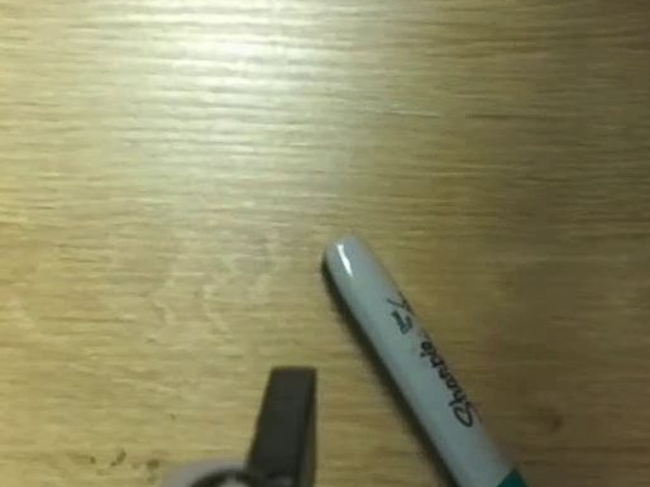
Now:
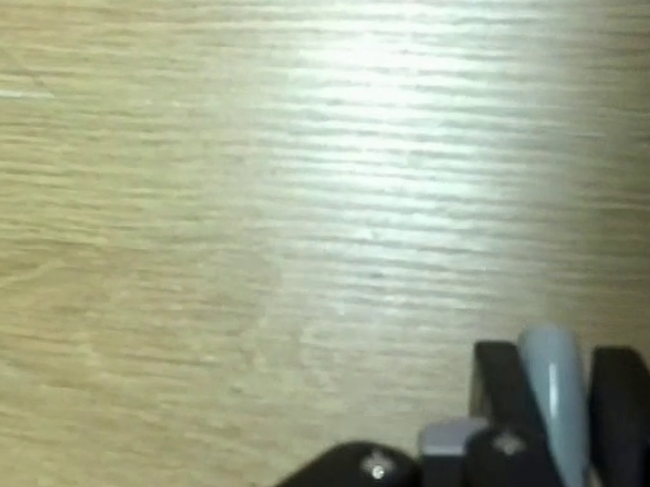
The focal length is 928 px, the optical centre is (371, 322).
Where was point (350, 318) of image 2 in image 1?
[242, 276]
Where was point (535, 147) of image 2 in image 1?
[384, 126]
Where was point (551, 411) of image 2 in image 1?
moved
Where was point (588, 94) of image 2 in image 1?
[427, 79]
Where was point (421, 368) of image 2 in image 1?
[303, 315]
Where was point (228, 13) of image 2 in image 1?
[114, 9]
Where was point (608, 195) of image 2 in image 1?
[445, 165]
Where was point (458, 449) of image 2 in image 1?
on the gripper
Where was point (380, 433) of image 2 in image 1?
[272, 367]
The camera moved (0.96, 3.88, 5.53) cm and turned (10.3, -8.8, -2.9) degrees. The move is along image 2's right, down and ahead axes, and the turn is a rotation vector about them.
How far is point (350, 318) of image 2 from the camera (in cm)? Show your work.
Match in image 1: (242, 276)
Lens distortion: small
Corrected for the turn = (242, 276) rotated by (-10.3, 8.8, 2.9) degrees = (384, 441)
Parallax in y = 441 - 318 = 123 px
Pixels from centre = 441 - 322 = 119 px
Depth = (focal length * move down - pixels from centre * move ahead) / parallax = (928 * 3.88 - 119 * 5.53) / 123 = (3600.64 - 658.07) / 123 = 2942.57 / 123 = 23.9 cm
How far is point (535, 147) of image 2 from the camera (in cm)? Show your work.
Match in image 1: (384, 126)
Lens distortion: small
Corrected for the turn = (384, 126) rotated by (-10.3, 8.8, 2.9) degrees = (532, 299)
Parallax in y = 299 - 147 = 152 px
Pixels from centre = 299 - 322 = -23 px
Depth = (focal length * move down - pixels from centre * move ahead) / parallax = (928 * 3.88 - (-23) * 5.53) / 152 = (3600.64 - (-127.19)) / 152 = 3727.83 / 152 = 24.5 cm
